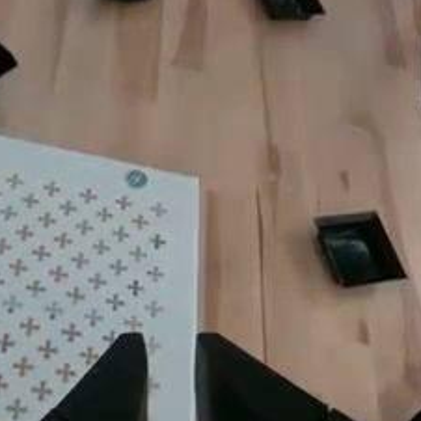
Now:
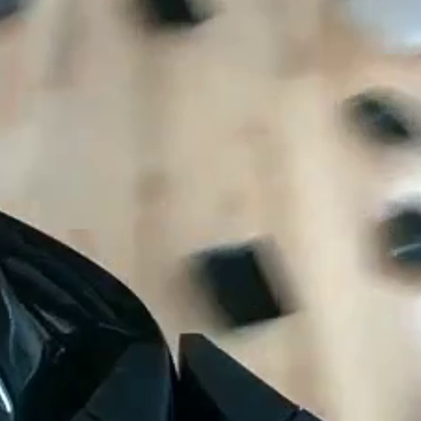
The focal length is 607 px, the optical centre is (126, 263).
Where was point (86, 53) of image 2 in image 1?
[211, 38]
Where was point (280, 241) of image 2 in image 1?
[386, 215]
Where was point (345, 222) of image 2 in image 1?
out of view
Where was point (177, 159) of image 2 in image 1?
[293, 137]
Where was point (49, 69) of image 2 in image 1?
[180, 51]
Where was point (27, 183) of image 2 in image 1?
[165, 148]
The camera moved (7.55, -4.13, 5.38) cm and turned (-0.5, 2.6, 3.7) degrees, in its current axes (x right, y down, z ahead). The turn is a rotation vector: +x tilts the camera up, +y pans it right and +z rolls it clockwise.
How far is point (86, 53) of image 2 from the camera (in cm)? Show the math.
In image 1: (211, 38)
Lens distortion: small
Corrected for the turn = (211, 38) rotated by (0.5, -2.6, -3.7) degrees = (169, 29)
Parallax in x = 169 − 86 = 83 px
Pixels from centre = 169 − 126 = 43 px
Depth = (focal length × move right − pixels from centre × move ahead) / parallax = (607 × 7.55 − 43 × 5.38) / 83 = (4582.85 − 231.34) / 83 = 4351.51 / 83 = 52.4 cm
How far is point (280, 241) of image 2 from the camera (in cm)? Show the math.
In image 1: (386, 215)
Lens distortion: small
Corrected for the turn = (386, 215) rotated by (0.5, -2.6, -3.7) degrees = (351, 195)
Parallax in x = 351 − 280 = 71 px
Pixels from centre = 351 − 126 = 225 px
Depth = (focal length × move right − pixels from centre × move ahead) / parallax = (607 × 7.55 − 225 × 5.38) / 71 = (4582.85 − 1210.5) / 71 = 3372.35 / 71 = 47.5 cm
